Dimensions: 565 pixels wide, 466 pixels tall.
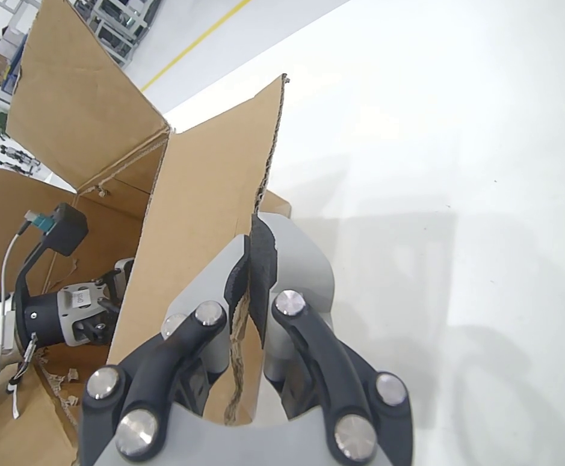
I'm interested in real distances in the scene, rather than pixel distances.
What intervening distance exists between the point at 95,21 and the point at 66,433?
551.6 centimetres

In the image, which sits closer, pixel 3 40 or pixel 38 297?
pixel 38 297

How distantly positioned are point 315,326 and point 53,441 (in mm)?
265

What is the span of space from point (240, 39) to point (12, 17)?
5.539 meters

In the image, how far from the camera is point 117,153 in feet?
0.970

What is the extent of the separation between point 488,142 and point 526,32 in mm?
99

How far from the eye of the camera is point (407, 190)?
0.254 metres

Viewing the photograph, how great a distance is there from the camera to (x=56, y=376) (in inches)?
10.78

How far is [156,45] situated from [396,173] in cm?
425.5

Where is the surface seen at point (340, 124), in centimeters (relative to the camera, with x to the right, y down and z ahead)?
(6.2, -11.9, 32.7)

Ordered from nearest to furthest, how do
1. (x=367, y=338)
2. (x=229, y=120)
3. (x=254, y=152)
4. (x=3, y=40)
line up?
(x=254, y=152) < (x=229, y=120) < (x=367, y=338) < (x=3, y=40)

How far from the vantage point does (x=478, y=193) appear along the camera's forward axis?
0.720 feet

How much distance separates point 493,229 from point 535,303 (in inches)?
2.08

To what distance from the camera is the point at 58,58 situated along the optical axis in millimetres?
223

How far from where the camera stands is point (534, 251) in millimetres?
187

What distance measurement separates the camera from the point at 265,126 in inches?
5.97

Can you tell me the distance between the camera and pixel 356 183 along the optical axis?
290 millimetres

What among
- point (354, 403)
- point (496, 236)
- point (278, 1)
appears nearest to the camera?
point (354, 403)

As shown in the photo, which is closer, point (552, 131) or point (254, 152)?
point (254, 152)

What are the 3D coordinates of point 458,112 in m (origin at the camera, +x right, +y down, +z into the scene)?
(0.144, -0.098, 0.247)

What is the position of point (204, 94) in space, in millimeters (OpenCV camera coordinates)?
(-170, -292, 598)

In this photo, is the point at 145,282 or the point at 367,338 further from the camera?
the point at 367,338

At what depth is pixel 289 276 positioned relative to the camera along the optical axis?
0.093m
